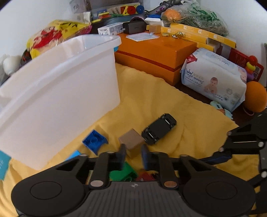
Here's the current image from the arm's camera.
Hey, how wide's the blue brick at (94, 141)? A rough figure will do. To grasp the blue brick at (94, 141), the gripper must open about 0.03 m.
